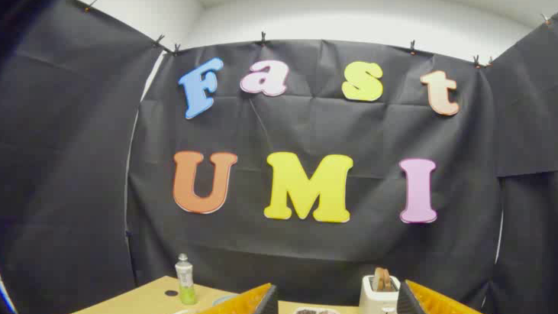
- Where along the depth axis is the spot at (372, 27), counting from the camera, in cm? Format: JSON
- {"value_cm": 119.7}
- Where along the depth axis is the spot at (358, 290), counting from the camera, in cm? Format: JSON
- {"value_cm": 80.8}
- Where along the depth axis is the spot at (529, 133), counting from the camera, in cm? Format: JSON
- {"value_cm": 59.4}
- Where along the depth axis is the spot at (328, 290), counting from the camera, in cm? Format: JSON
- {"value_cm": 83.3}
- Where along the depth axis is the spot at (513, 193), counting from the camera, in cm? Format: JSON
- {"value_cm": 66.5}
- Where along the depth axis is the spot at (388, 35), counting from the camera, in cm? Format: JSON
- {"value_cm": 115.8}
